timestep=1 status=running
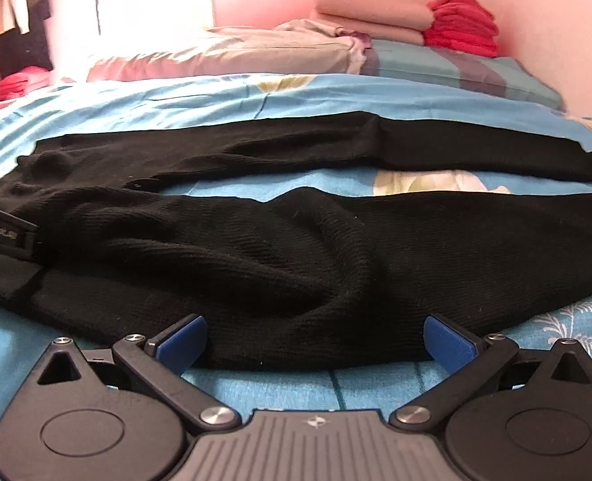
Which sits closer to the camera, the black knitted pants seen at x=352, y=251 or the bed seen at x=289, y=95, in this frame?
black knitted pants
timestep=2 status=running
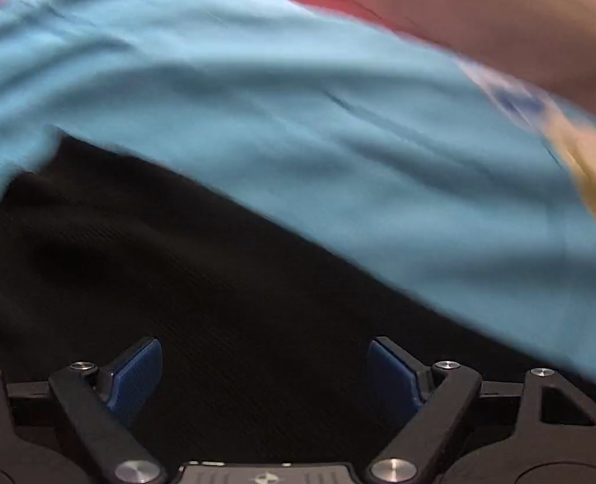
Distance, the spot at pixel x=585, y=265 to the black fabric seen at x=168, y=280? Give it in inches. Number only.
8.8
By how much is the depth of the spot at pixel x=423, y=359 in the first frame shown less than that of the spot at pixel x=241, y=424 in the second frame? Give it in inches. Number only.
1.0
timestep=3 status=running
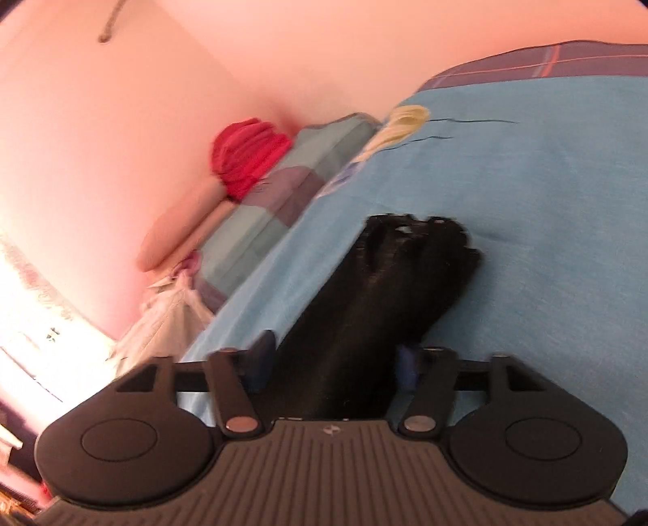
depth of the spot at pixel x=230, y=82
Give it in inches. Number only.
45.1
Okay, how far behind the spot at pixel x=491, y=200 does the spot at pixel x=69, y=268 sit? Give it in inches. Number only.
35.3
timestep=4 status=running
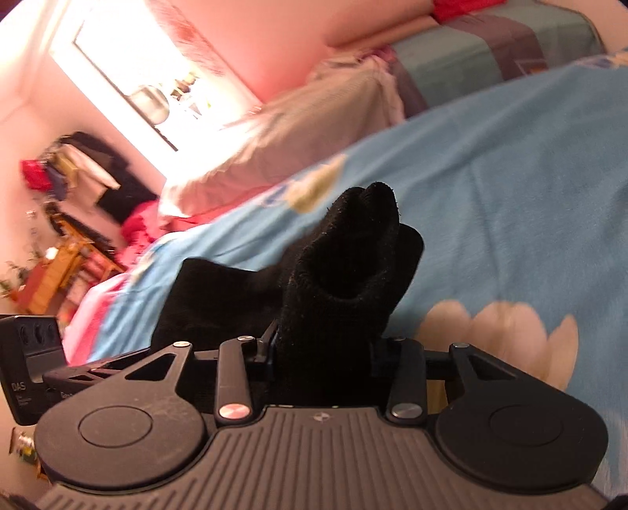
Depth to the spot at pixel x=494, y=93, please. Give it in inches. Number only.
10.3
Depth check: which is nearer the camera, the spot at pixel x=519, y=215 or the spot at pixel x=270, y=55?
spot at pixel x=519, y=215
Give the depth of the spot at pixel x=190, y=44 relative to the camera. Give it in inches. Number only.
44.4
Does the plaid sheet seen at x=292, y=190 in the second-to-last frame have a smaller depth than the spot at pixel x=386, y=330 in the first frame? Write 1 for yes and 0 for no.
0
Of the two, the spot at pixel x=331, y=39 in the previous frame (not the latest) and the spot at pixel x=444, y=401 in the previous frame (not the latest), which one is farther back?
spot at pixel x=331, y=39 in the previous frame (not the latest)
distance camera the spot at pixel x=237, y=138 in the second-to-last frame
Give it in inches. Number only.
43.3
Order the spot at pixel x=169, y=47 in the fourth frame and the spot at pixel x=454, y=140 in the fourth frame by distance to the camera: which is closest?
spot at pixel x=454, y=140 in the fourth frame
